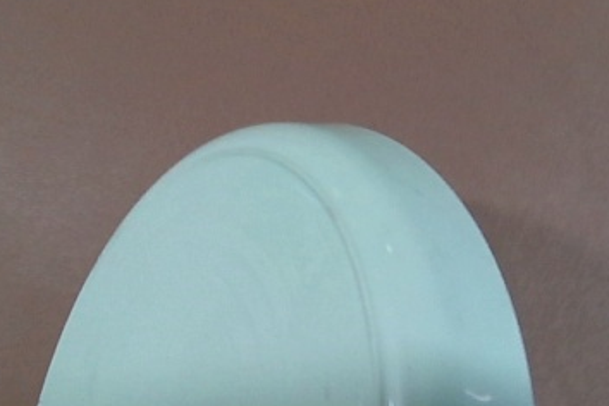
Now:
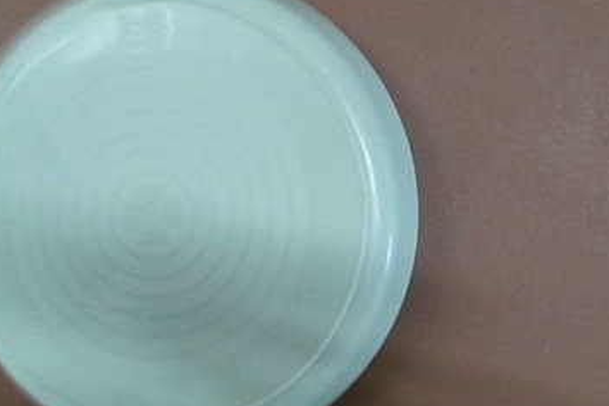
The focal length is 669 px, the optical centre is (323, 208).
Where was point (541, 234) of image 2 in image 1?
[536, 304]
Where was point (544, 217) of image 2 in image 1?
[537, 283]
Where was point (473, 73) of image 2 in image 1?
[436, 135]
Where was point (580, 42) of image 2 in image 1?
[547, 86]
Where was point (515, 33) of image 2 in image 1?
[475, 88]
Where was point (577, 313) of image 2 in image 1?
[595, 397]
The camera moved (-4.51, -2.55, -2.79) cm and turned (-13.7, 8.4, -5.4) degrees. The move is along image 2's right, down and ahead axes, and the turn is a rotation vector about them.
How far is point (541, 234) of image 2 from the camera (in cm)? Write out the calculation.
Same point in image 1: (536, 304)
Lens distortion: small
Corrected for the turn = (536, 304) rotated by (13.7, -8.4, 5.4) degrees = (428, 157)
Disparity in x = 428 − 541 = -113 px
Pixels from centre = 428 − 323 = 105 px
Depth = (focal length × move right − pixels from centre × move ahead) ÷ disparity = (669 × (-4.51) − 105 × (-2.79)) ÷ (-113) = (-3017.19 − (-292.95)) ÷ (-113) = -2724.24 ÷ (-113) = 24.1 cm
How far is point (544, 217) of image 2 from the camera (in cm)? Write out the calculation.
Same point in image 1: (537, 283)
Lens distortion: small
Corrected for the turn = (537, 283) rotated by (13.7, -8.4, 5.4) degrees = (432, 137)
Disparity in x = 432 − 544 = -112 px
Pixels from centre = 432 − 323 = 109 px
Depth = (focal length × move right − pixels from centre × move ahead) ÷ disparity = (669 × (-4.51) − 109 × (-2.79)) ÷ (-112) = (-3017.19 − (-304.11)) ÷ (-112) = -2713.08 ÷ (-112) = 24.2 cm
